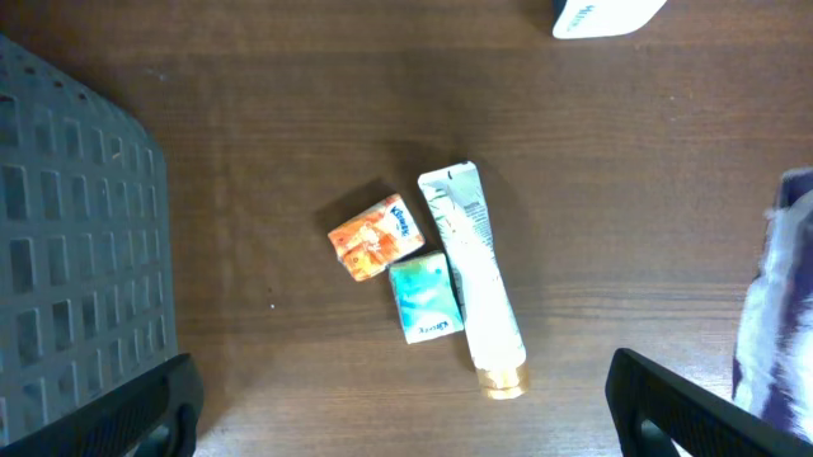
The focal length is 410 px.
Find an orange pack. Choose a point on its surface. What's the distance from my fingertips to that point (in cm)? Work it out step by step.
Where the fingertips would meet: at (403, 375), depth: about 9.5 cm
Orange pack: at (379, 235), depth: about 37.3 cm
Ahead = object depth - fingertip depth = 37.3 - 9.5 = 27.8 cm
Right of the fingertips: about -2.5 cm
Down from the fingertips: about -2.8 cm
Distance = sqrt(ahead^2 + right^2 + down^2) = sqrt(27.8^2 + (-2.5)^2 + (-2.8)^2) = 28.1 cm
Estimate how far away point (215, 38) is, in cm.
38.8
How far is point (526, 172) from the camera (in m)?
0.401
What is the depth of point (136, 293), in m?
0.323
